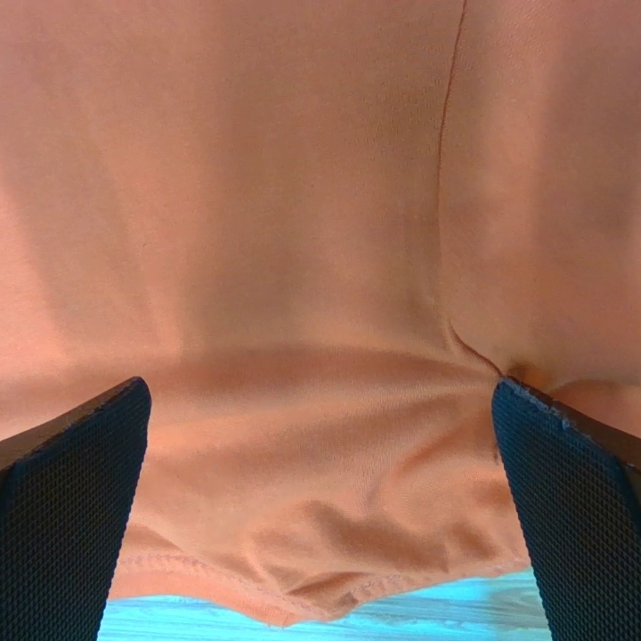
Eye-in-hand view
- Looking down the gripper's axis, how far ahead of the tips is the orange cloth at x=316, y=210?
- 2.7 centimetres
